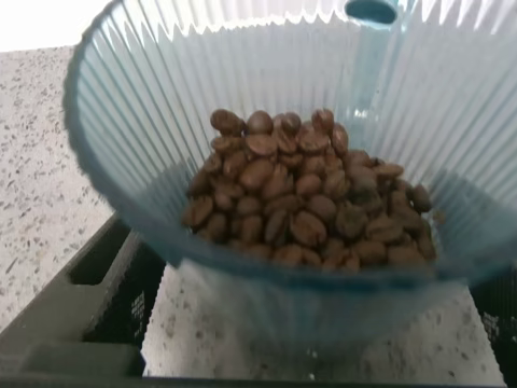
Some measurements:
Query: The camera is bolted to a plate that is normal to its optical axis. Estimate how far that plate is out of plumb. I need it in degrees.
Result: 56
